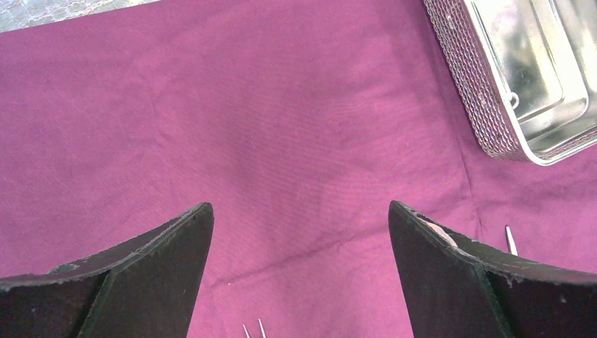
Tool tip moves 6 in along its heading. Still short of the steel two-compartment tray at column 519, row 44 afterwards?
yes

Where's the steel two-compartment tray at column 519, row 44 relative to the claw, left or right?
right

